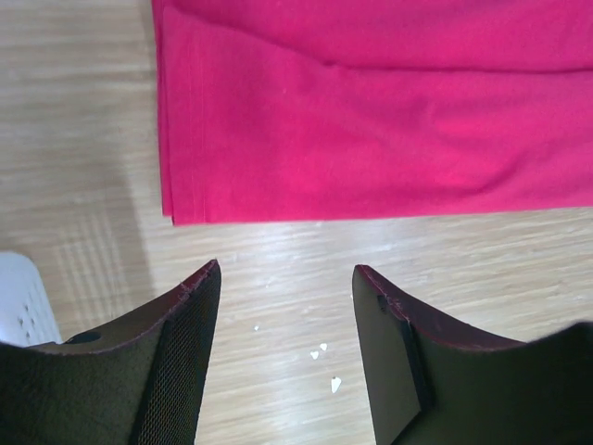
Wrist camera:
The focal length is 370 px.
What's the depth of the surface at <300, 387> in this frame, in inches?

approximately 12.5in

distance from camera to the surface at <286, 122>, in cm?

approximately 23.8cm

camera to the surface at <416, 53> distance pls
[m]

approximately 0.242m

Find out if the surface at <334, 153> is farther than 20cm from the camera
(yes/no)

yes

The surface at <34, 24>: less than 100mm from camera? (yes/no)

no

